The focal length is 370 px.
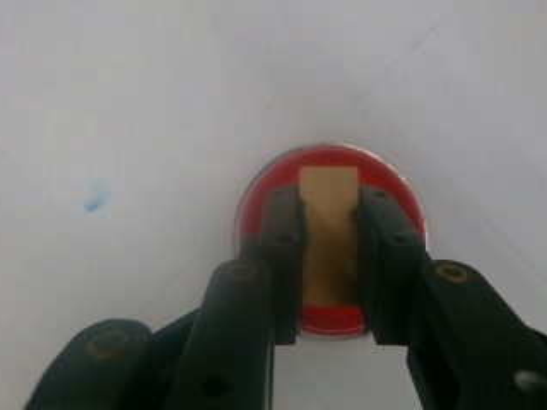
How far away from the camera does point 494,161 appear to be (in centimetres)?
17.1

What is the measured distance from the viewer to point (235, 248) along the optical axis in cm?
16.2

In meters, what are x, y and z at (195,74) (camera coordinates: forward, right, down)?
(0.169, -0.035, -0.059)

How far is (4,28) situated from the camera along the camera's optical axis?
6.59 inches

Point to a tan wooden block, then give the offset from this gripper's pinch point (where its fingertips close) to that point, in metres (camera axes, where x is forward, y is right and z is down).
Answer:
[329, 234], offset (-0.017, -0.001, 0.001)

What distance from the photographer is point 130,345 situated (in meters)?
0.060

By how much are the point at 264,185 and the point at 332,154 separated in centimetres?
3.1

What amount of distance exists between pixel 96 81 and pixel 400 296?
15.6 cm

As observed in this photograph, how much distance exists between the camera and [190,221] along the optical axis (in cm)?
16.2

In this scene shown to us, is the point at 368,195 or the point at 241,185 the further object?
the point at 241,185

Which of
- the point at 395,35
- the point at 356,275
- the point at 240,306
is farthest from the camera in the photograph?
the point at 395,35

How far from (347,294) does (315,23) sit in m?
0.136

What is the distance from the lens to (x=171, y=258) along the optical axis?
160mm

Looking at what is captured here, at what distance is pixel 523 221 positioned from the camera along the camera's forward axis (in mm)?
169

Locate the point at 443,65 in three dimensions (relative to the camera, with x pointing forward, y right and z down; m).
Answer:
(0.175, 0.083, -0.068)

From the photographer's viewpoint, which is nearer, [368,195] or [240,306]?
[240,306]

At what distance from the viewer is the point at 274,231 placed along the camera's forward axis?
0.082m

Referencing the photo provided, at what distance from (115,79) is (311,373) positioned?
0.154 meters
